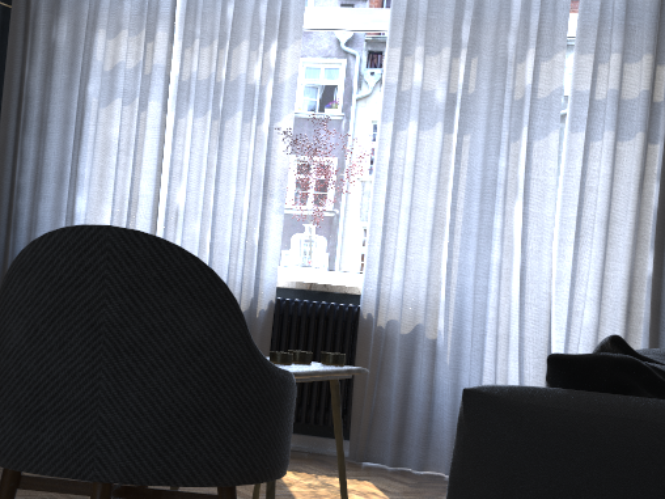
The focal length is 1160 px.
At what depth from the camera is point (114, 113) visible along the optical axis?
6.04m

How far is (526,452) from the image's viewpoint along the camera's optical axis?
1.99 m

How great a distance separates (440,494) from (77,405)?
285 centimetres

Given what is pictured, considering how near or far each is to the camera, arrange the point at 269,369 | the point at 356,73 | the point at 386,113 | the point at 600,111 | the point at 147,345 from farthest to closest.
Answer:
the point at 356,73, the point at 386,113, the point at 600,111, the point at 269,369, the point at 147,345

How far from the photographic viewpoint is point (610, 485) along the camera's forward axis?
1.94 m

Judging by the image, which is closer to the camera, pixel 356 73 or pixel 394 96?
pixel 394 96

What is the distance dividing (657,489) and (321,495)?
258 cm

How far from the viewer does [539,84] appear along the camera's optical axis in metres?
5.29

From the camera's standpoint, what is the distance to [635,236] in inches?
202

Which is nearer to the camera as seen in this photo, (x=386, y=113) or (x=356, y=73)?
(x=386, y=113)

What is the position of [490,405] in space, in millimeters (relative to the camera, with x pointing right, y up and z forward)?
(279, -275, 2030)

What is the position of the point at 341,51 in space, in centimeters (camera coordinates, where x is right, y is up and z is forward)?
(5, 101, 607)

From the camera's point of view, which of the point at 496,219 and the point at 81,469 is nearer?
the point at 81,469

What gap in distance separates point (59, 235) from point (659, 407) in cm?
110

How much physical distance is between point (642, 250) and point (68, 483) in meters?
3.41

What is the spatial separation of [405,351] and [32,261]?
3439 mm

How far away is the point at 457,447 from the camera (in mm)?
2098

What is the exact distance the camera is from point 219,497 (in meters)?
2.27

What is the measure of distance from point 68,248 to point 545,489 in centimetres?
93

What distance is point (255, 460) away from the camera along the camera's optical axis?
2.20 m

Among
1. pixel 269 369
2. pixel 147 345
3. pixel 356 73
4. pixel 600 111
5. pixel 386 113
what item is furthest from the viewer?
pixel 356 73

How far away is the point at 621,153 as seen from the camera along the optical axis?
5.16 metres

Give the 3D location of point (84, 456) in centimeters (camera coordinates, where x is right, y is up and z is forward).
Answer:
(-44, -37, 207)
